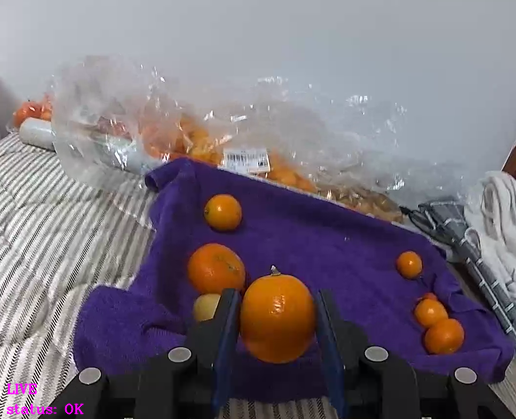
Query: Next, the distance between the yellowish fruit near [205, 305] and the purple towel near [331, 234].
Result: 20.6 cm
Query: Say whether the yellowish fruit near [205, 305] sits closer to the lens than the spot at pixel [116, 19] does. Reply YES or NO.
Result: YES
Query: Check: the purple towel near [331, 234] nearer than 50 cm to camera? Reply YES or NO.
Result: YES
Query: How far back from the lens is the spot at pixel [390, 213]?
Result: 43.7 cm
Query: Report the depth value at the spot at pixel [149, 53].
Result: 37.2 cm
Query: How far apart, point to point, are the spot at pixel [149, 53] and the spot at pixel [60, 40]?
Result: 15.5 cm
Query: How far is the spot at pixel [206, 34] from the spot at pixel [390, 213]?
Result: 38.2 cm
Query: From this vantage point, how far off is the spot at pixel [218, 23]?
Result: 36.5 cm
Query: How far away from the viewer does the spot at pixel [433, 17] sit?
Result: 37.6 cm
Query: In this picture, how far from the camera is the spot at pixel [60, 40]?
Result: 33.2 cm
